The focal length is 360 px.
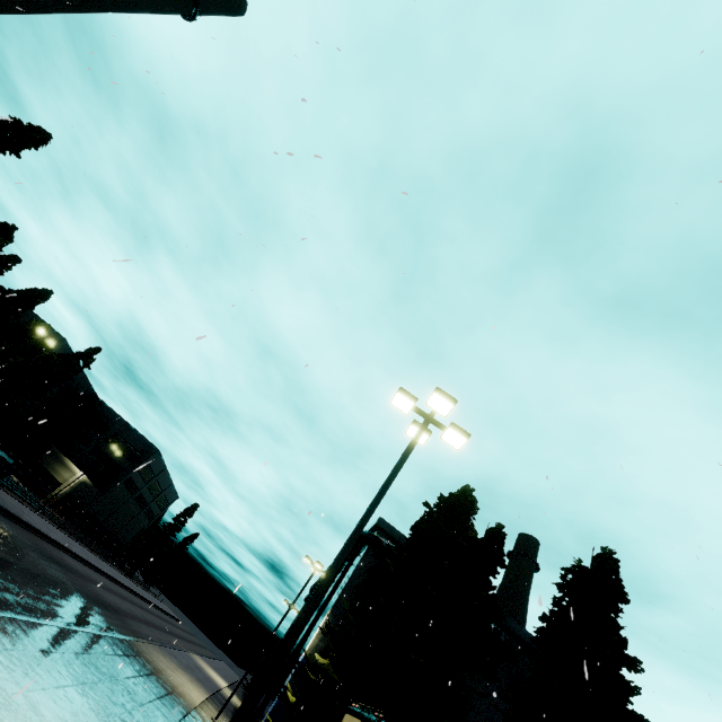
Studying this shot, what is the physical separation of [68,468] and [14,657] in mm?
54671

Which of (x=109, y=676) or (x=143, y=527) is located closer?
(x=109, y=676)

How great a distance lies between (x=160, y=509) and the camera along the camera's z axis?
77.5 m

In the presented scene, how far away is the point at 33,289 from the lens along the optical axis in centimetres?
4428

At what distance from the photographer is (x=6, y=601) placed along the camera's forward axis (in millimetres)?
11594

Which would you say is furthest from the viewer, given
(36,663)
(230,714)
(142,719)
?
(230,714)

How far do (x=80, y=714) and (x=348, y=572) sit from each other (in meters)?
31.3

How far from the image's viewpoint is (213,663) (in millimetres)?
52344

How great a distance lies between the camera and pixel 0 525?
780 inches

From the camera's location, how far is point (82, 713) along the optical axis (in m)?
8.67

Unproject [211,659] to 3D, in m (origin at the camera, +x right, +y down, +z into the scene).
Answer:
(-23.20, 46.31, 56.03)

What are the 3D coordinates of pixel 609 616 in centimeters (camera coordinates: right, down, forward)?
(923, 948, 1340)

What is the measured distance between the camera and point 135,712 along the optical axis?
11562 mm

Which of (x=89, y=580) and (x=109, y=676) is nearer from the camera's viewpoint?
(x=109, y=676)

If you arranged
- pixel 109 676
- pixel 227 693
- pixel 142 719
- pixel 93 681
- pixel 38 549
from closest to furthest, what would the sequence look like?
1. pixel 93 681
2. pixel 142 719
3. pixel 109 676
4. pixel 38 549
5. pixel 227 693

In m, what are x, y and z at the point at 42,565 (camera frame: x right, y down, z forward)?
(-17.42, 11.19, 19.73)

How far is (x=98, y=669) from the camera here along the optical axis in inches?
476

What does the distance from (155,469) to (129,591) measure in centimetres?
2469

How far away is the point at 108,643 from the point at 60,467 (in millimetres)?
46757

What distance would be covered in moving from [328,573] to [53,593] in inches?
700

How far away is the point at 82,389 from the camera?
62594 millimetres

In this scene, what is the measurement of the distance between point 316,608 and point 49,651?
39.0 metres

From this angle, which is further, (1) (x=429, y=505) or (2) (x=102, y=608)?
(2) (x=102, y=608)
